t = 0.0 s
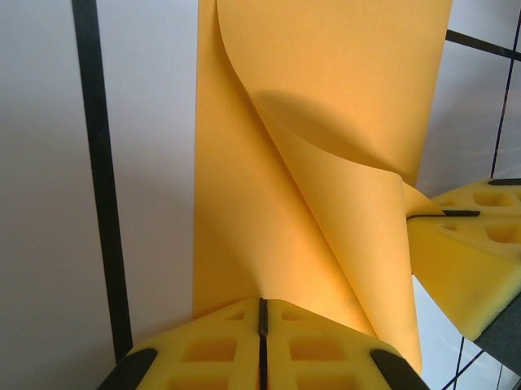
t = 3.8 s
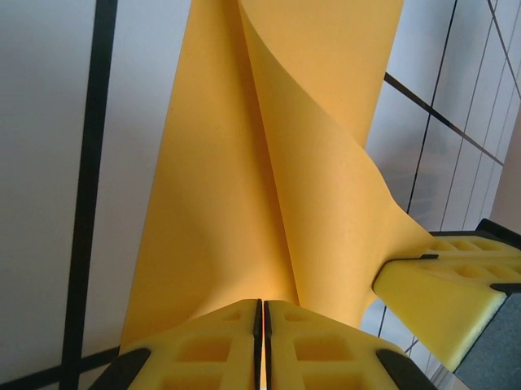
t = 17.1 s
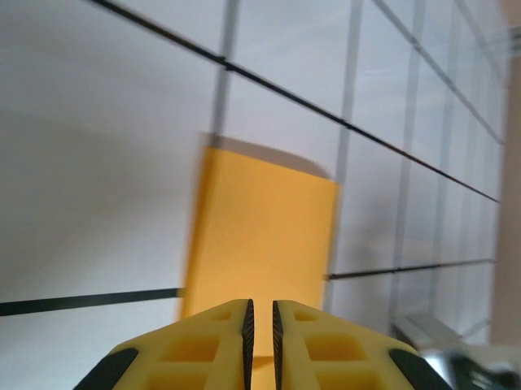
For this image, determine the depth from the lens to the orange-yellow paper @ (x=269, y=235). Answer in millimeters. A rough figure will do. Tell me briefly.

It's roughly 164 millimeters from the lens.

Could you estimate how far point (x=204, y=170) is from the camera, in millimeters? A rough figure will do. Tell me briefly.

Looks like 137 millimeters.

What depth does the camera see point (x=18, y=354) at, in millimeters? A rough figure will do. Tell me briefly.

Roughly 95 millimeters from the viewpoint.

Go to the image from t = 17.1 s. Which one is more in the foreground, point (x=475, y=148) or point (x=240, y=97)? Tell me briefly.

Point (x=240, y=97) is in front.

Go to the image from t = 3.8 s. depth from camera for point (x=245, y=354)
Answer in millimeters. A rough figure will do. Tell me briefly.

Roughly 63 millimeters.

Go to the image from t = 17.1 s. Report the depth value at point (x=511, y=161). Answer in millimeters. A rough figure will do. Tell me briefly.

Its depth is about 579 millimeters.

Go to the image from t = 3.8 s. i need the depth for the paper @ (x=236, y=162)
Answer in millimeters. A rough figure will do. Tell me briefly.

Around 94 millimeters.

